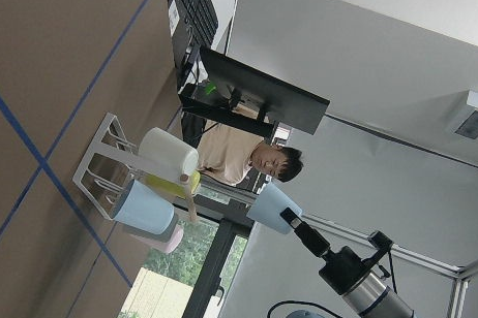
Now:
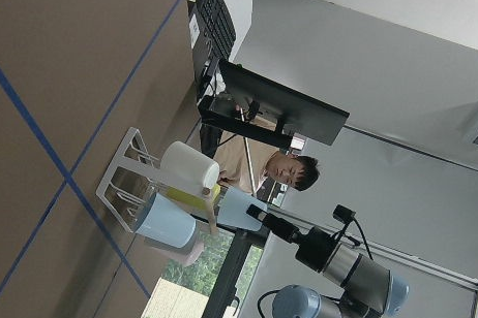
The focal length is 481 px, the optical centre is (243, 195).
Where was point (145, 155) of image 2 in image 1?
[123, 141]
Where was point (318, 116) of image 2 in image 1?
[299, 104]
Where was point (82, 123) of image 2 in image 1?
[56, 108]
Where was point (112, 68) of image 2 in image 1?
[87, 52]
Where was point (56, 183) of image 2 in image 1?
[30, 168]
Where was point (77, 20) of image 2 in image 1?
[48, 1]
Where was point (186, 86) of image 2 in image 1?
[166, 72]
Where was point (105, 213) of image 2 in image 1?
[82, 200]
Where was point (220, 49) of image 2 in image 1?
[202, 36]
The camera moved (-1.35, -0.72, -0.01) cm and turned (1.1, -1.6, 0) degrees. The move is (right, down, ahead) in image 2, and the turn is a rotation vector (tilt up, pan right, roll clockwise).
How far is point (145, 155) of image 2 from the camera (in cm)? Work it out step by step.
Same point in image 1: (123, 141)
Lens distortion: small
Without the rotation = (123, 141) rotated by (-1.1, 1.6, 0) degrees = (137, 151)
Shift in x = 137 - 145 = -8 px, too small to triangulate
Estimated depth ≈ 85.2 cm
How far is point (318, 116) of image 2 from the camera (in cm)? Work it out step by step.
Same point in image 1: (299, 104)
Lens distortion: small
Without the rotation = (299, 104) rotated by (-1.1, 1.6, 0) degrees = (312, 113)
Shift in x = 312 - 318 = -6 px, too small to triangulate
Estimated depth ≈ 114.1 cm
